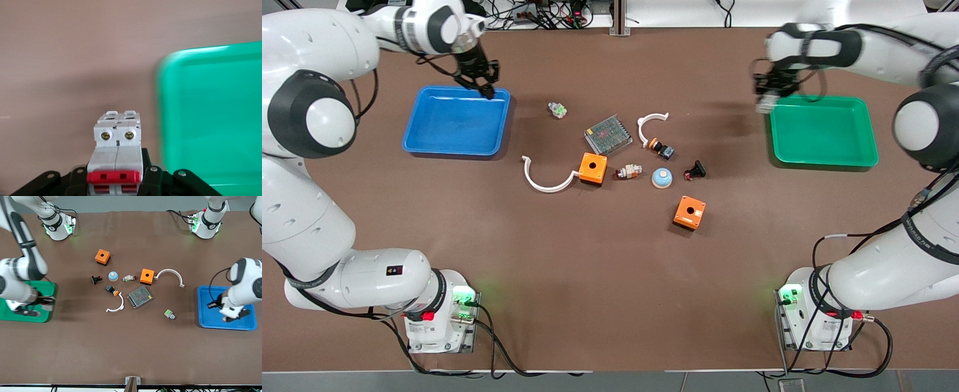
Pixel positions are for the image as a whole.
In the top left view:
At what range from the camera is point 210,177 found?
0.911ft

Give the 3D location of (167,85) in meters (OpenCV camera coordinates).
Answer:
(0.049, -0.018, 0.221)

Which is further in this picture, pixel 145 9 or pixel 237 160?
pixel 237 160

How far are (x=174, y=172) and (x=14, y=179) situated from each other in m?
0.336

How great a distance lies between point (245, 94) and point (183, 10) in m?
0.157

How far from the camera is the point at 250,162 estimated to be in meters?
0.267

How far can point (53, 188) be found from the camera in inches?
4.01

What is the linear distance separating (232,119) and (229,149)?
0.054 metres

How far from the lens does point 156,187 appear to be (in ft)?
0.291

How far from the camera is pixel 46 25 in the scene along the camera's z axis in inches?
9.19

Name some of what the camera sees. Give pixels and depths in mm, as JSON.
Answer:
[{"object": "green tray", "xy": [212, 123], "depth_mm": 254}, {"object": "circuit breaker", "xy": [116, 157], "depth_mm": 113}]

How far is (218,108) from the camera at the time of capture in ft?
0.813

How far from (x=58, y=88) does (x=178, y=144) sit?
0.218m

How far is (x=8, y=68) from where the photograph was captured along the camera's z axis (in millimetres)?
252

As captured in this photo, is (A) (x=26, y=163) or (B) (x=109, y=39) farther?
(A) (x=26, y=163)

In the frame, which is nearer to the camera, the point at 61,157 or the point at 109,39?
the point at 109,39

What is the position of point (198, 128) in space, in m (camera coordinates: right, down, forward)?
(0.108, 0.049, 0.257)

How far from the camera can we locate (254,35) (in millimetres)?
221
